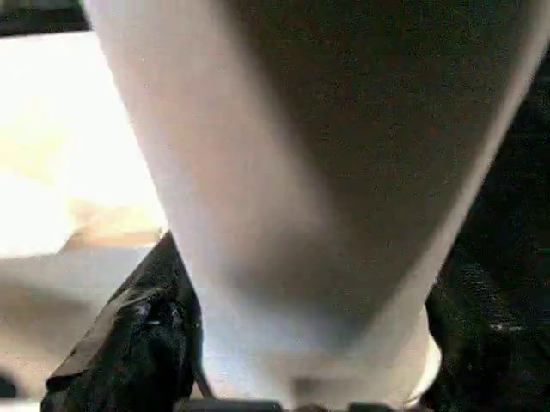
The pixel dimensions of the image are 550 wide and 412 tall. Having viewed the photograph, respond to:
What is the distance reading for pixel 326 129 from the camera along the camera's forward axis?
42 millimetres

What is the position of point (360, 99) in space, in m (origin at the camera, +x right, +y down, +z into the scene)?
(0.010, -0.013, 0.039)

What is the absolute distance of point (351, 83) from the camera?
3.8 centimetres

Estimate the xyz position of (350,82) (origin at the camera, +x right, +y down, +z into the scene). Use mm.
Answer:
(9, -14, 38)

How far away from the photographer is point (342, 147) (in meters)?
0.043

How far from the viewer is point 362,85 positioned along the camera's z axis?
1.50 inches

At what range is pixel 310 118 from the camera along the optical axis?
0.041 m

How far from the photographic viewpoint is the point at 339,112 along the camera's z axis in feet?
0.132

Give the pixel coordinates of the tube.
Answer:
[301, 215]

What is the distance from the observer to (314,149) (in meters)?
0.043

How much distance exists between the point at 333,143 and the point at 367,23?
0.014 m

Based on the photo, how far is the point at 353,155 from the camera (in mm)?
43
